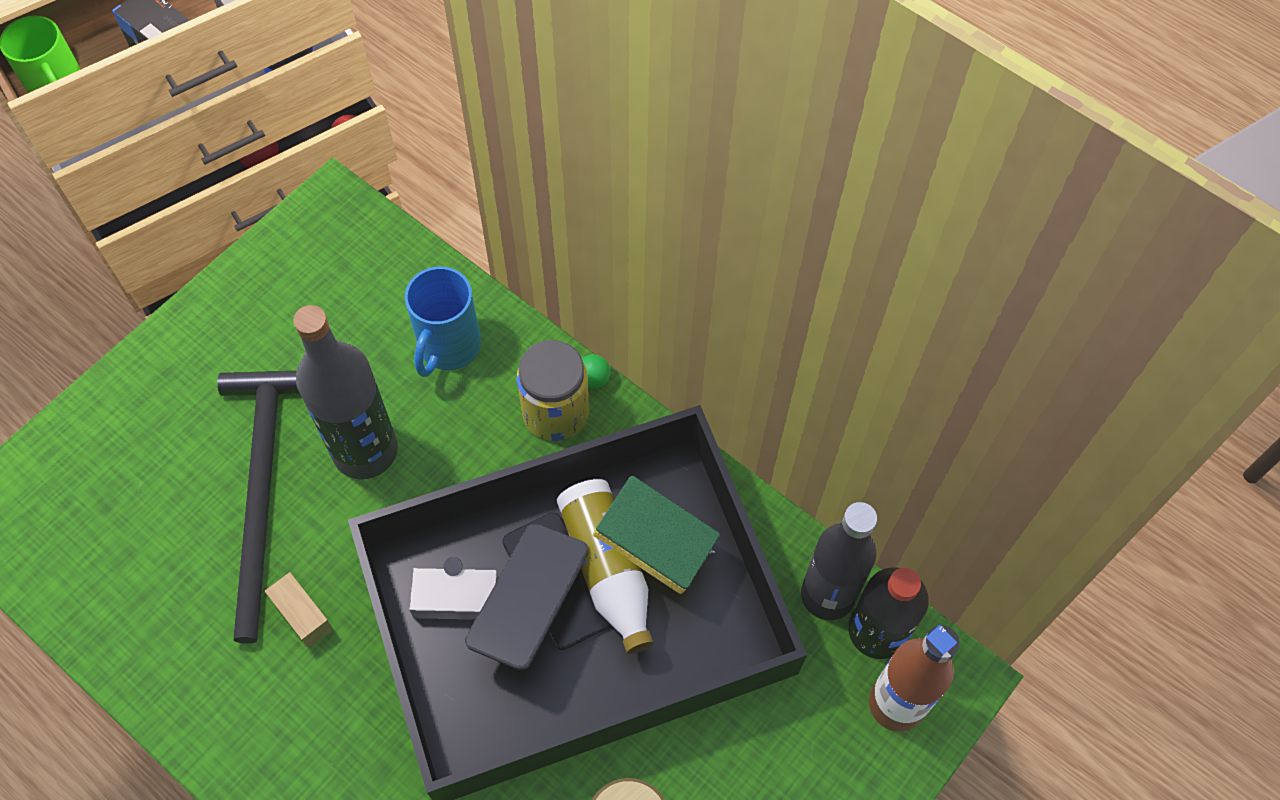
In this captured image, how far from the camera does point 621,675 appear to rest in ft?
4.74

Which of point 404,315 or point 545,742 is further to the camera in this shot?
point 404,315

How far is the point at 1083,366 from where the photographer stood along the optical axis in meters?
1.39

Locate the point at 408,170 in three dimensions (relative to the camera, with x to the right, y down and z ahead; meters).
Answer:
(-0.456, -0.452, 2.683)

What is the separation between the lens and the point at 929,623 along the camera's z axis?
1.47 metres

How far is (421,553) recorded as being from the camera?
1.50 metres

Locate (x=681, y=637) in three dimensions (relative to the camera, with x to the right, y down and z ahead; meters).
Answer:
(0.045, 0.255, 1.462)

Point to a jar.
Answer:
(553, 390)

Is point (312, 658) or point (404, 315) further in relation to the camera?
point (404, 315)

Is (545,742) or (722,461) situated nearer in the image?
(545,742)

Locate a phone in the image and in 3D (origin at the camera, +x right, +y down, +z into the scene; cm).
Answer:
(527, 596), at (-11.7, 20.4, 141.3)

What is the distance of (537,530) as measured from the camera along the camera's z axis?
1454mm

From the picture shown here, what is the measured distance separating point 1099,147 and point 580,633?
71.5cm

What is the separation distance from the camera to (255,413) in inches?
61.21

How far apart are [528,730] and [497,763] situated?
9.0cm

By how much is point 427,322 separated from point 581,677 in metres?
0.42

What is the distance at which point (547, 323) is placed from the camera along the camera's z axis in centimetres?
163.4

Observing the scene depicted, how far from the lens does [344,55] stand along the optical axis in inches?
82.01

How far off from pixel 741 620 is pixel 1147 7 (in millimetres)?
2018
